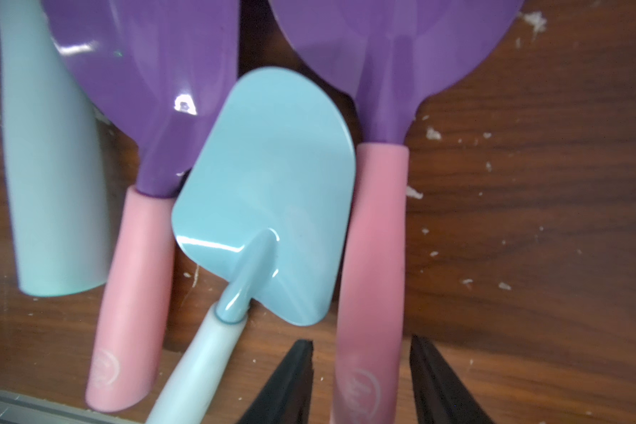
- sideways offset the purple shovel at pixel (150, 56) vs gripper
Round it.
- My estimate is 8 cm to the left.
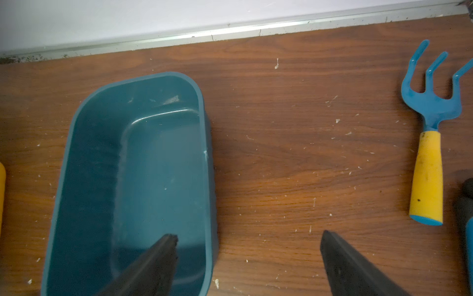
- sideways offset the yellow handle at pixel (426, 211) vs gripper
Round it.
- My estimate is 19 cm to the right.
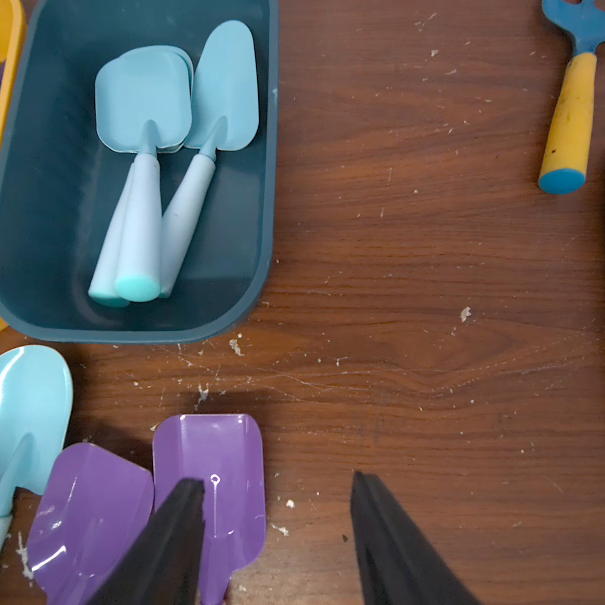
- sideways offset the yellow handle vs gripper
Round it.
- My estimate is 21 cm to the right.
